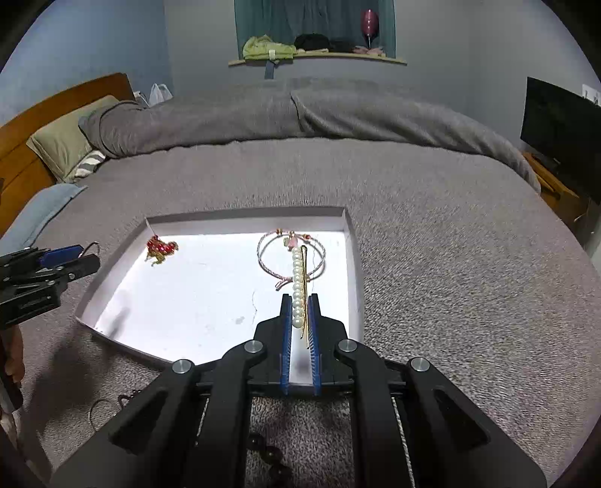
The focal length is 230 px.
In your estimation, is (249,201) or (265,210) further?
(249,201)

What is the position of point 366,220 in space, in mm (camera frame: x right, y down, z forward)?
(90, -34, 292)

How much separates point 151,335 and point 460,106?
2.648 metres

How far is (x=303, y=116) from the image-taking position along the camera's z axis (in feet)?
1.806

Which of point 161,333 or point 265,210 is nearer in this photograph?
point 161,333

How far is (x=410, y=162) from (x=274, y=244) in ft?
1.175

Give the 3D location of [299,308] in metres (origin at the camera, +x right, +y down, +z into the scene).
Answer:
(0.001, 0.035, 0.127)

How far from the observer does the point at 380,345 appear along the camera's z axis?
166 mm

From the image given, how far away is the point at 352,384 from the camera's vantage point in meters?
0.062

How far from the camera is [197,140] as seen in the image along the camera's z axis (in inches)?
24.92

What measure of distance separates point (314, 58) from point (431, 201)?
79.08 inches

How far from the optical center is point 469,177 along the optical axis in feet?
1.239

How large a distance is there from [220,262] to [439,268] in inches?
9.69

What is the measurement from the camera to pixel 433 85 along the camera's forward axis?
1486 millimetres

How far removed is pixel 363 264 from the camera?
23.5 centimetres

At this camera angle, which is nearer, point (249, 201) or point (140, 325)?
point (140, 325)

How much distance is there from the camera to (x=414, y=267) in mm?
222
